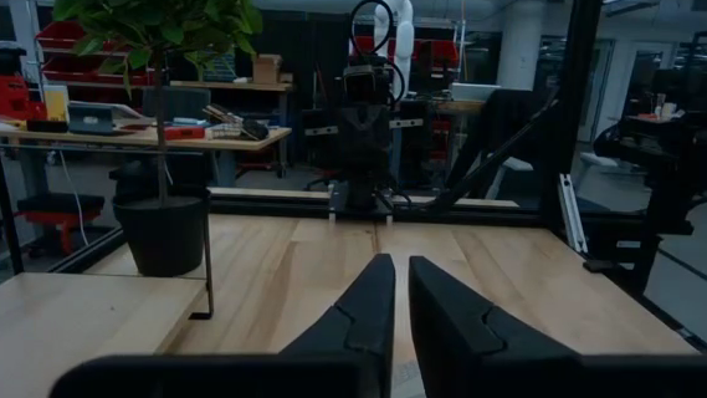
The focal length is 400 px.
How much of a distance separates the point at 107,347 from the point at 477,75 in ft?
17.15

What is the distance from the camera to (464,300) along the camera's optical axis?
0.08 meters

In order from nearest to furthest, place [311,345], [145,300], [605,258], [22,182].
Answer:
[311,345]
[145,300]
[605,258]
[22,182]

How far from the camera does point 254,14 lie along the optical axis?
0.49 m

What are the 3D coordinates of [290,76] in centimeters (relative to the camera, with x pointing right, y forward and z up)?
(-79.5, 513.7, 154.1)

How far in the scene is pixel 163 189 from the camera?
52.6cm

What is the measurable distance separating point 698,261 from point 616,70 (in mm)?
2597

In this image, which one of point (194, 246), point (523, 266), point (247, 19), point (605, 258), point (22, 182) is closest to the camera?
point (247, 19)

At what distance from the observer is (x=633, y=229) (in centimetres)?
77.0

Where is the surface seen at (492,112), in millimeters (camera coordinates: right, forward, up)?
(797, 2290, 493)

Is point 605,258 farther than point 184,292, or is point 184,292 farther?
point 605,258

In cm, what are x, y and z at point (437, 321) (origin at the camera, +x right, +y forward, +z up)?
(1.6, 7.6, -2.4)

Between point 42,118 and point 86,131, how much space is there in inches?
21.14

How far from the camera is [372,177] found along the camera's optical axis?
0.77m

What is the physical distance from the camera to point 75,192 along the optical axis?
2687mm

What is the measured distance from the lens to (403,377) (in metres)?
0.31

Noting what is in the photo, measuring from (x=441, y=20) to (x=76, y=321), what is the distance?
5.18 metres

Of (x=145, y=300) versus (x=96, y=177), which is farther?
(x=96, y=177)

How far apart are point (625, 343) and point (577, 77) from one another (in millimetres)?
472

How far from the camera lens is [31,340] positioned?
1.055ft

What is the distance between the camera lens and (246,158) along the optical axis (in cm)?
431.9

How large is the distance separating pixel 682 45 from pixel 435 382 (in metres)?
5.92

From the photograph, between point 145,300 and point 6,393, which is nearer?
point 6,393
